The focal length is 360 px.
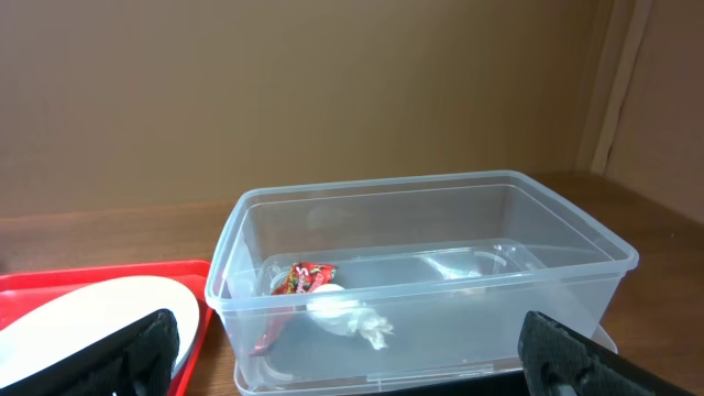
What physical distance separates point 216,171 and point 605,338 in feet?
1.81

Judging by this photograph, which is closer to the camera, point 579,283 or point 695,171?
point 579,283

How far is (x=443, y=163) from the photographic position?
0.64 metres

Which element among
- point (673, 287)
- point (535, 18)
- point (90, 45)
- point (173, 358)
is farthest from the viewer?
point (535, 18)

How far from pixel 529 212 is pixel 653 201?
333 millimetres

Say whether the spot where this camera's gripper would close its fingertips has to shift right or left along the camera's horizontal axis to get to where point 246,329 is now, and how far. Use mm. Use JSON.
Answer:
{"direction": "left", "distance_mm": 71}

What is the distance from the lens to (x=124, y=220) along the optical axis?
56.1 centimetres

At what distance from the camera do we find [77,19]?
1.576 feet

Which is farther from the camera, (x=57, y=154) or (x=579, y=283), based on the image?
(x=57, y=154)

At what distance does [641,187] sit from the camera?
589 mm

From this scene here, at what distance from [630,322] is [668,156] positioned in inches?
13.89

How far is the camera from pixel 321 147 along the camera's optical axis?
1.958 ft

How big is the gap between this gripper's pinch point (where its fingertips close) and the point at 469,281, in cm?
16.6

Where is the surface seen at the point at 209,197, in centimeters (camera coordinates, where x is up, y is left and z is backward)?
(-0.1, 23.9, -61.1)

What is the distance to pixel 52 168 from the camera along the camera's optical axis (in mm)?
559

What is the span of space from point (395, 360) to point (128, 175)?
1.724 feet

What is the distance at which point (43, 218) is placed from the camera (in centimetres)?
57.7

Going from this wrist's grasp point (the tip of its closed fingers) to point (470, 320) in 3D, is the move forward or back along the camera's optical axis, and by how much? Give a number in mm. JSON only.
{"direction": "forward", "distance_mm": 164}

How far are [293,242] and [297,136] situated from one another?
0.23 meters

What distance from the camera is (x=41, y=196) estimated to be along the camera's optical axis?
0.57m

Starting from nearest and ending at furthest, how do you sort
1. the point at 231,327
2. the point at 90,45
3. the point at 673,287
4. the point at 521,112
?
the point at 231,327
the point at 673,287
the point at 90,45
the point at 521,112

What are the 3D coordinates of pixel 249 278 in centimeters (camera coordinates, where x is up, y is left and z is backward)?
(-7.8, 9.5, -34.0)

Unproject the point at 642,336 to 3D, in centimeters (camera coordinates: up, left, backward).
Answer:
(-12.6, -26.6, -31.9)

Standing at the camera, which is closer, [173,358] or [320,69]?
[173,358]

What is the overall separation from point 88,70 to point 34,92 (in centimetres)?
8.6

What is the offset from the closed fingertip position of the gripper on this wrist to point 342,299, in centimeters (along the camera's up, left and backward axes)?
(-3.1, 0.4, -13.5)

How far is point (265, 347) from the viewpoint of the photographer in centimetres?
26.1
